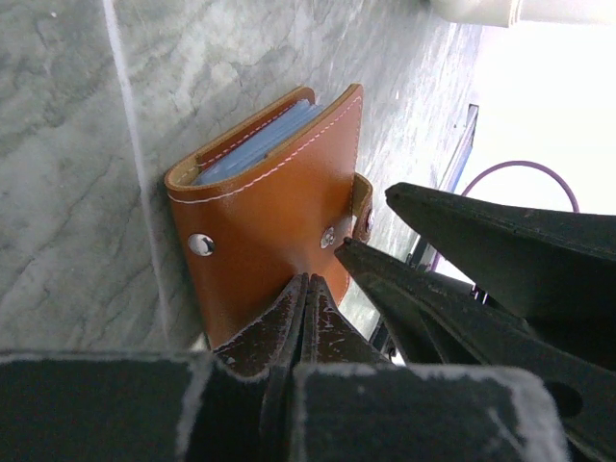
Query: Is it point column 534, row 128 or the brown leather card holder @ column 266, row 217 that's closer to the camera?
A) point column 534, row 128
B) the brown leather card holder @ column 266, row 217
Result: B) the brown leather card holder @ column 266, row 217
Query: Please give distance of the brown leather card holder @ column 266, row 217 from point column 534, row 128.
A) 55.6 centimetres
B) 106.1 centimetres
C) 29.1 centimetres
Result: A) 55.6 centimetres
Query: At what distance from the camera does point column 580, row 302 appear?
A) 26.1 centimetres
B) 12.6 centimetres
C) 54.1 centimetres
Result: B) 12.6 centimetres
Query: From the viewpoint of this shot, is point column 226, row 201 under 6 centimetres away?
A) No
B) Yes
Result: A) No
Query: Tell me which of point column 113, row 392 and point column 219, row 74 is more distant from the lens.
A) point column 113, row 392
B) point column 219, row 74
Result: B) point column 219, row 74
